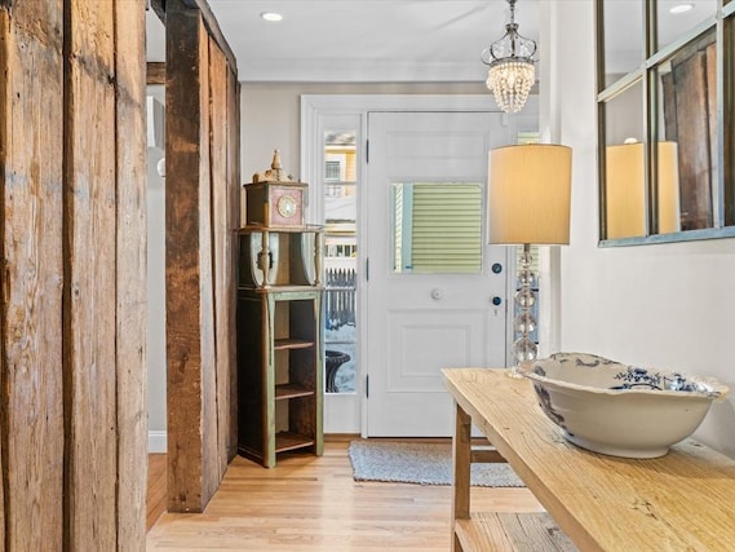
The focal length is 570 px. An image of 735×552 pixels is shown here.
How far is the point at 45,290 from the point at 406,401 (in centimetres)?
285

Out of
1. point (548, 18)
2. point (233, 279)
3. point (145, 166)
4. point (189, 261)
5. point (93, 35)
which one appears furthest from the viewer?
point (233, 279)

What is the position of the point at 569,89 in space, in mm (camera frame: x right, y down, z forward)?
(670, -619, 1898)

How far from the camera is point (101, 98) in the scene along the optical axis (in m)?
1.29

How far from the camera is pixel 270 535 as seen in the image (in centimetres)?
239

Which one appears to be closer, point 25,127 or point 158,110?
point 25,127

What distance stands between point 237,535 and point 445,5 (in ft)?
8.50

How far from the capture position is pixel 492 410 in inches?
52.8

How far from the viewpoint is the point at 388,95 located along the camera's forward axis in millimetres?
3647

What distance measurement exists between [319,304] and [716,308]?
247cm

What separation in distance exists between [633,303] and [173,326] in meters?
1.93

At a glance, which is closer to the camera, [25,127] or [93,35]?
[25,127]

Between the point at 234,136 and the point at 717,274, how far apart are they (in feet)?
9.52

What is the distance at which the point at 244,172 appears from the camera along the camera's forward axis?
3.63 m

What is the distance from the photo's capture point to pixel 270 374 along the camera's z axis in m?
3.18

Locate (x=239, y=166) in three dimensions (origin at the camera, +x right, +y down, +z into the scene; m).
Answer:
(-0.81, -0.69, 3.59)

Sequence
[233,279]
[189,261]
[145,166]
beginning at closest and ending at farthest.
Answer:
[145,166] < [189,261] < [233,279]

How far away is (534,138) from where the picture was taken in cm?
363

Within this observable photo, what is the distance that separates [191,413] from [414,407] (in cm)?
156

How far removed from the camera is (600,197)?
1660 mm

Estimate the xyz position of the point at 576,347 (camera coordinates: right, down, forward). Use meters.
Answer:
(0.66, 0.22, 1.80)

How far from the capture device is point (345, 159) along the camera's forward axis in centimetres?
370
